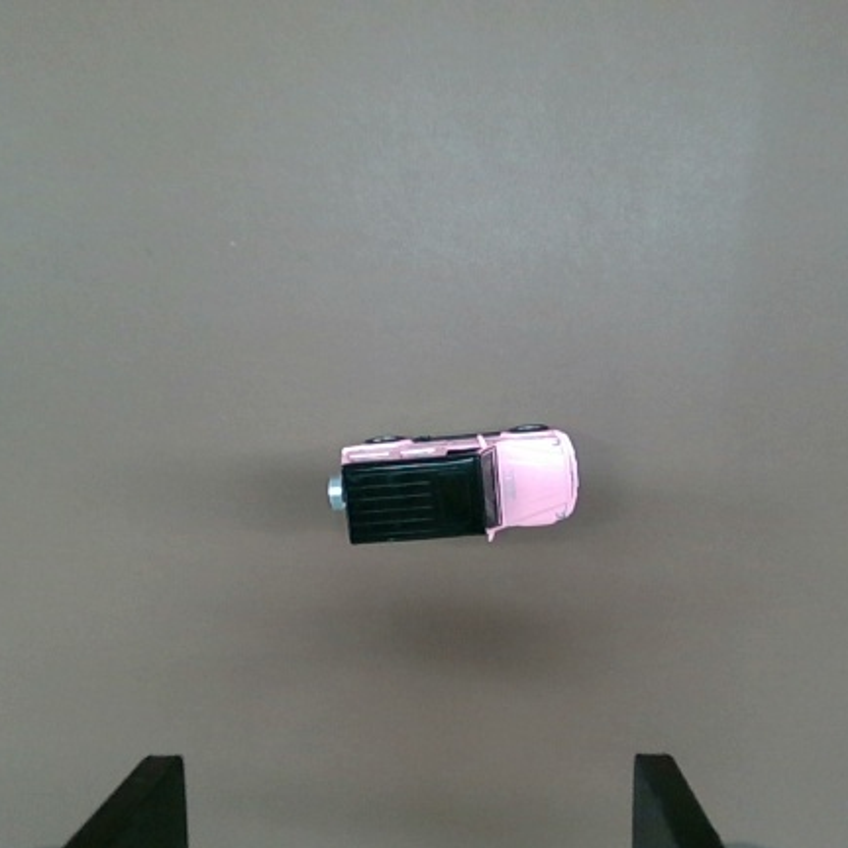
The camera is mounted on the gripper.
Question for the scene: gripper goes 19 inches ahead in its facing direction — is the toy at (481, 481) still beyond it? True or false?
false
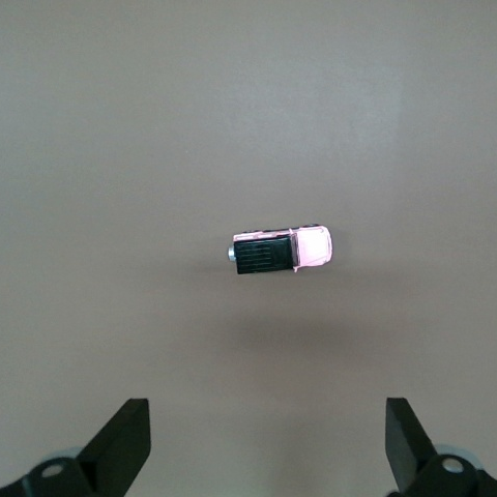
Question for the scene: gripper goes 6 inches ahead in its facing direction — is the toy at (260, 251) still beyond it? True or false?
true
